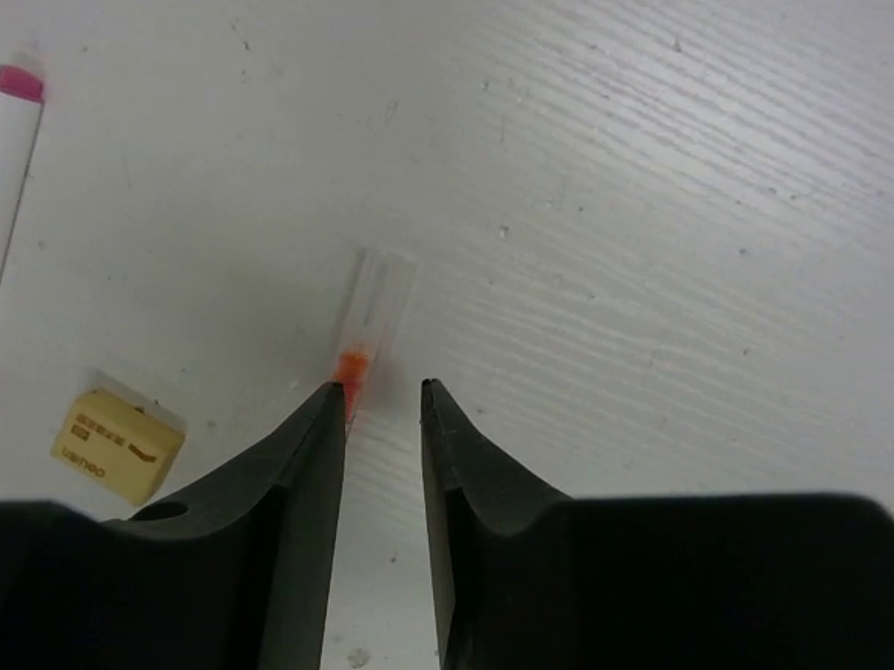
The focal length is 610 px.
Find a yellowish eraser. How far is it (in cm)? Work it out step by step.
Position in the image: (108, 441)
Endpoints: (67, 418), (165, 472)
Apparent size = √((165 - 67)² + (472 - 418)²) = 112 px
Physical size ≈ 3.3 cm
Depth = focal length × physical size / apparent size = 610 × 3.3 / 112 = 18.0 cm
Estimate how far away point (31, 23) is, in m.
0.170
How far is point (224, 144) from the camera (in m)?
0.171
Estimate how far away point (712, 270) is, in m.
0.166
